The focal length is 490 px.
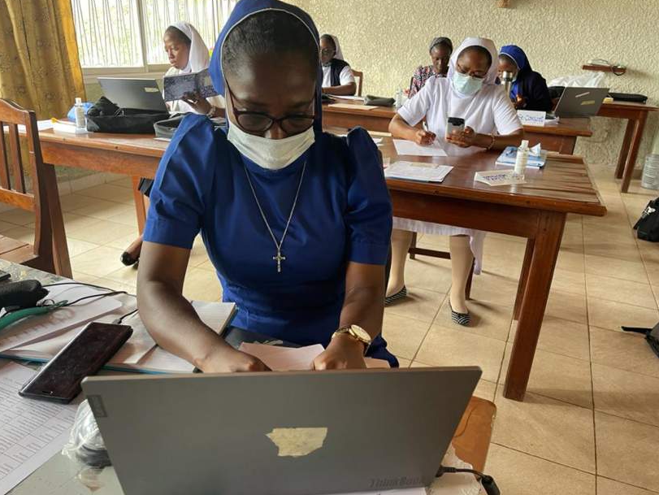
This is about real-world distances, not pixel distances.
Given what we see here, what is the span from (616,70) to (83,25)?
17.4 feet

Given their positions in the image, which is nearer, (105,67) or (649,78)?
(105,67)

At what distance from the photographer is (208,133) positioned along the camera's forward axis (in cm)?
100

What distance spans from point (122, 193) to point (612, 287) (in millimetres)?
3681

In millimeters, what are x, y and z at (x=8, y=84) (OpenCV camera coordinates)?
(-2131, -1085, 3261)

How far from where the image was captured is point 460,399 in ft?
1.62

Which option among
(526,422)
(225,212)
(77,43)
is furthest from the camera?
(77,43)

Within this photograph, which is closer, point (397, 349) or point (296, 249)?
point (296, 249)

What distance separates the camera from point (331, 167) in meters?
1.03

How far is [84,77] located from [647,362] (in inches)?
168

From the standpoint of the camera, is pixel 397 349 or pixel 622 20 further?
pixel 622 20

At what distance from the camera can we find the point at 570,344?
2.27 m

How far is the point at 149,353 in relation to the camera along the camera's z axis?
824mm

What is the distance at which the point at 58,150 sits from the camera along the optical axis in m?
2.34

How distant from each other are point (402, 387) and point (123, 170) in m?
2.09

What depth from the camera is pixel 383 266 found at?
1.04 meters

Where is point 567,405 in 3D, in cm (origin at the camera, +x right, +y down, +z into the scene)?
(91, 60, 187)

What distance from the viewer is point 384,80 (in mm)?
6310

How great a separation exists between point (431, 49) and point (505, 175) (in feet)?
9.10

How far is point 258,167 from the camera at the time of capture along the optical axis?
1.01 m

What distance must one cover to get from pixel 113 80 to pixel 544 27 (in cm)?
487

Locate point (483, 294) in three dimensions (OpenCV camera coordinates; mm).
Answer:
(857, 261, 2715)

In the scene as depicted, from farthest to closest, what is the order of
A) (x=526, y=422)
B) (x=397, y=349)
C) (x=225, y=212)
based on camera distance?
(x=397, y=349)
(x=526, y=422)
(x=225, y=212)
